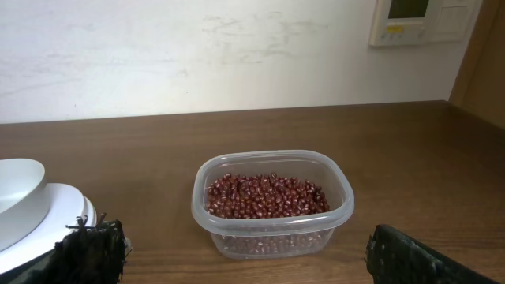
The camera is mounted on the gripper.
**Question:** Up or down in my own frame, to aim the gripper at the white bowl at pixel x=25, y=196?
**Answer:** Down

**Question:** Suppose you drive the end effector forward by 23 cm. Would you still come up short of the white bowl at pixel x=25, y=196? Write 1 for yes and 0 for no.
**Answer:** 0

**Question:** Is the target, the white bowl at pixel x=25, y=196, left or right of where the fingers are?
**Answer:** Left

